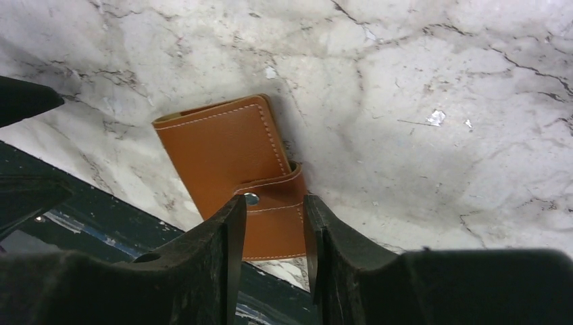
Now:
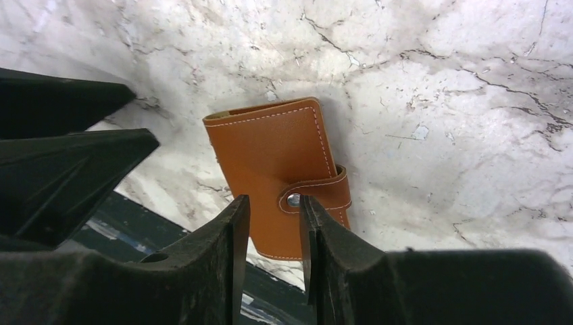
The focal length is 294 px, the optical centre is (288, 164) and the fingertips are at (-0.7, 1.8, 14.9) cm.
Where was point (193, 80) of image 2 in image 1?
[178, 52]
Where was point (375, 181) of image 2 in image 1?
[381, 170]
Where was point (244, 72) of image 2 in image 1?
[240, 44]
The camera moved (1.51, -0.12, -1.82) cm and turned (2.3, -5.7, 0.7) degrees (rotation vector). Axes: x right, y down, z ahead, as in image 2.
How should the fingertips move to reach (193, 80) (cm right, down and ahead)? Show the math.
In image 1: (178, 52)
Lens distortion: small
Without the rotation = (178, 52) rotated by (-2.3, 5.7, -0.7) degrees = (210, 70)
Disparity in x = 210 - 193 = 17 px
Pixels from centre = 210 - 288 = -78 px
Depth = (focal length * move right - pixels from centre * move ahead) / disparity = (294 * 1.51 - (-78) * (-1.82)) / 17 = (443.94 - 141.96) / 17 = 301.98 / 17 = 17.8 cm
Right of the camera = (x - centre x) * depth / focal length = (193 - 288) * 17.8 / 294 = -5.8 cm
Down from the camera = (y - centre y) * depth / focal length = (80 - 164) * 17.8 / 294 = -5.1 cm
Offset = (right, down, depth) - fingertips = (-5.8, -5.1, 17.8) - (-0.7, 1.8, 14.9) = (-5.1, -6.9, 2.9) cm
Would the fingertips close on that exact spot? no
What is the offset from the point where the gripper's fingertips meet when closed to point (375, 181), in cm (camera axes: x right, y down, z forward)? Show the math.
In image 1: (381, 170)
Lens distortion: small
Without the rotation = (381, 170) rotated by (-2.3, 5.7, -0.7) degrees = (415, 181)
Disparity in x = 415 - 375 = 40 px
Pixels from centre = 415 - 288 = 127 px
Depth = (focal length * move right - pixels from centre * move ahead) / disparity = (294 * 1.51 - 127 * (-1.82)) / 40 = (443.94 - (-231.14)) / 40 = 675.08 / 40 = 16.9 cm
Right of the camera = (x - centre x) * depth / focal length = (375 - 288) * 16.9 / 294 = 5.0 cm
Down from the camera = (y - centre y) * depth / focal length = (181 - 164) * 16.9 / 294 = 1.0 cm
Offset = (right, down, depth) - fingertips = (5.0, 1.0, 16.9) - (-0.7, 1.8, 14.9) = (5.7, -0.8, 2.0) cm
Would the fingertips close on that exact spot? no
